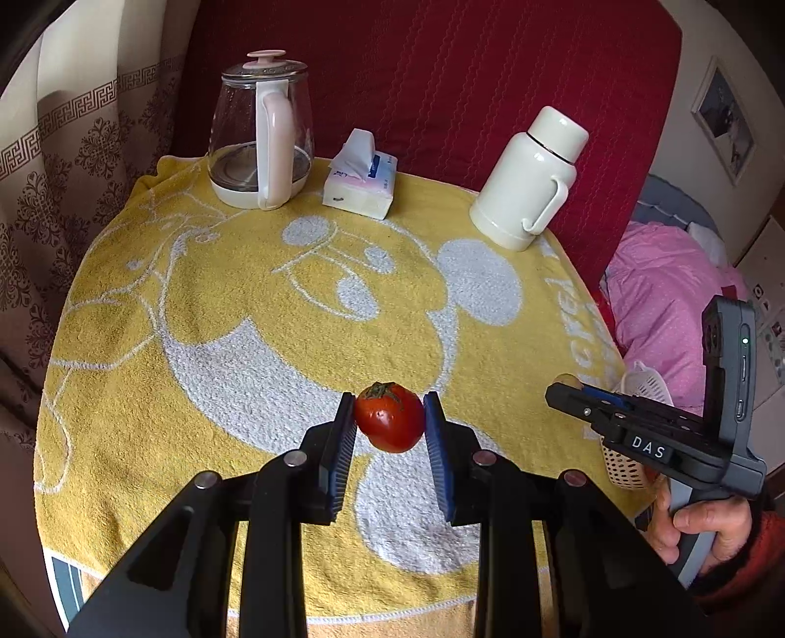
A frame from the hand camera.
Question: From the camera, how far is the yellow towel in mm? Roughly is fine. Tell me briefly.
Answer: Close to 253 millimetres.

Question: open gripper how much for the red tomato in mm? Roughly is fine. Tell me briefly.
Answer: Best guess: 25 millimetres.

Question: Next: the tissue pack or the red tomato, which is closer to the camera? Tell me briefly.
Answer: The red tomato, it seems.

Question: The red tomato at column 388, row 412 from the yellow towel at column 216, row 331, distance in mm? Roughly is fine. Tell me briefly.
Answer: The distance is about 218 millimetres.

